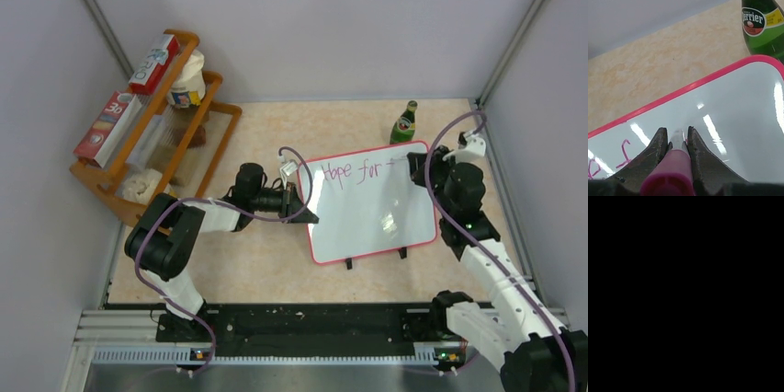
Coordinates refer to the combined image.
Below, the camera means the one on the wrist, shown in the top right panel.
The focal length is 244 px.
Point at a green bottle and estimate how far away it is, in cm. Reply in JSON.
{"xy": [763, 14], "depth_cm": 31.1}
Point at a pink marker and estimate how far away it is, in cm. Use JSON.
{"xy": [668, 187], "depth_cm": 6.7}
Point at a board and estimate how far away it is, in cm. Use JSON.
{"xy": [751, 113], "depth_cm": 20.3}
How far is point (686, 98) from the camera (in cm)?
22.1
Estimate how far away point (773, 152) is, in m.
0.20
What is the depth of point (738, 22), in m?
0.50
